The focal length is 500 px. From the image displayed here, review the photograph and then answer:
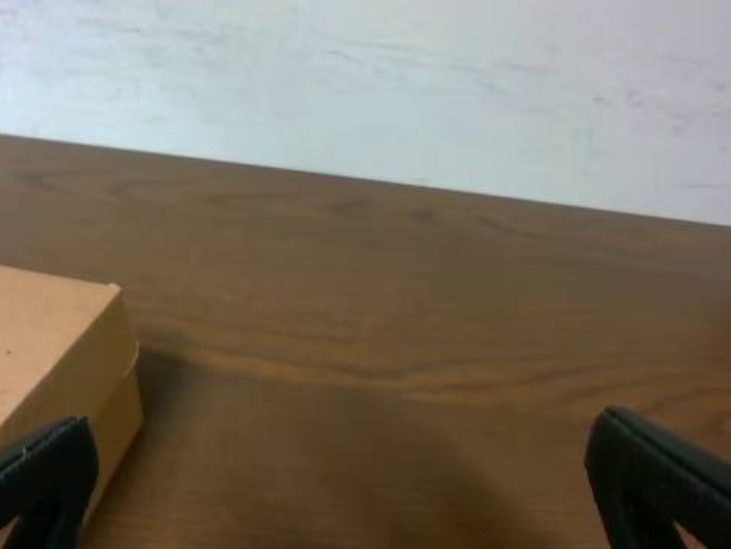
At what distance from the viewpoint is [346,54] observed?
1.715 ft

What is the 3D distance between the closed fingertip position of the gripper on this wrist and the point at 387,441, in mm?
217

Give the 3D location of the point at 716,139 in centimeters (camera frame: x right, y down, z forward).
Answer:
(40.1, -15.5, 59.2)

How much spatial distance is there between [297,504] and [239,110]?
17.32 inches

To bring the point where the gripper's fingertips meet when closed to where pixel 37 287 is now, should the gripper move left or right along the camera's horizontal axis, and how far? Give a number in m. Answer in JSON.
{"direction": "left", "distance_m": 0.142}

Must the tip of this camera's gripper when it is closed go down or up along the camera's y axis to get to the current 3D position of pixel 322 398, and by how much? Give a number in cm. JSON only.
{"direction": "down", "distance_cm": 4.6}

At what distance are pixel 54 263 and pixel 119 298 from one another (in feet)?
0.71

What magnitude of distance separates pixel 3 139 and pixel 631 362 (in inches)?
27.30

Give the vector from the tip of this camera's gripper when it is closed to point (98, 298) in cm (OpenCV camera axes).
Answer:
(-11.4, -2.4, 12.0)

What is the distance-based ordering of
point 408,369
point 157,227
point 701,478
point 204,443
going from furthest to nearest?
1. point 157,227
2. point 408,369
3. point 204,443
4. point 701,478

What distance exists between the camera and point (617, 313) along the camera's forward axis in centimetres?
45.4

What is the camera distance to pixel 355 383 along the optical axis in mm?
334

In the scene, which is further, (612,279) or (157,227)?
(612,279)

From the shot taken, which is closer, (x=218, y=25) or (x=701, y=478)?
(x=701, y=478)

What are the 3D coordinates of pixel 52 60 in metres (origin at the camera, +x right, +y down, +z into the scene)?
(-0.346, -0.237, 0.517)

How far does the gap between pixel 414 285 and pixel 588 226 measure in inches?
10.91

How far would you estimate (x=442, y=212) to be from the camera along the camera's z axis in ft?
1.86

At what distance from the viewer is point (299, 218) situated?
19.97 inches

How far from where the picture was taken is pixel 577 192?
0.62 m

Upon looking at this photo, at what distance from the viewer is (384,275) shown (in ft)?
1.47

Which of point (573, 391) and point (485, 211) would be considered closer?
point (573, 391)

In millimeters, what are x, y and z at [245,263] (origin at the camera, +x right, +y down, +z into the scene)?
(-106, -10, 429)

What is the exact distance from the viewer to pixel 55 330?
0.19 meters

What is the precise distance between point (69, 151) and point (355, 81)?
0.34 metres

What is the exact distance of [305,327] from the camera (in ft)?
1.22

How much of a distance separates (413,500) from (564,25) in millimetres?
483

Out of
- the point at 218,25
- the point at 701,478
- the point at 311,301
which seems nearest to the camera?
the point at 701,478
